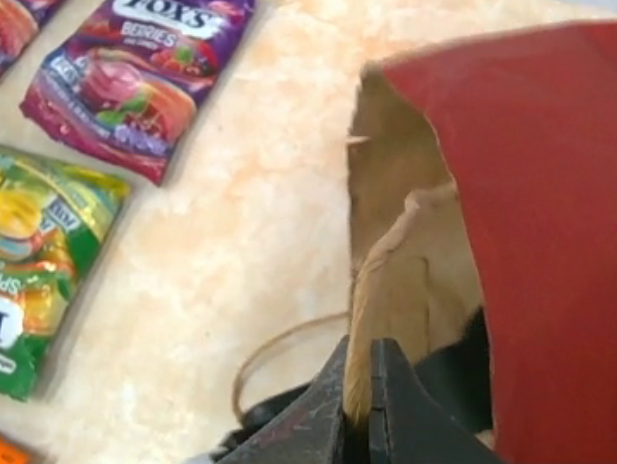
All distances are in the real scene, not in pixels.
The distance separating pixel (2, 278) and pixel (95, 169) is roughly 0.11 m.
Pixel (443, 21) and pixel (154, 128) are 0.23 m apart.
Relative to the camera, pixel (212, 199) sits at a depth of 0.51 m.
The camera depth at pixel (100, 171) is 0.54 m.
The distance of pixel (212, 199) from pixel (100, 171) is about 0.10 m.
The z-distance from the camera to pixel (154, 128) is 0.51 m.
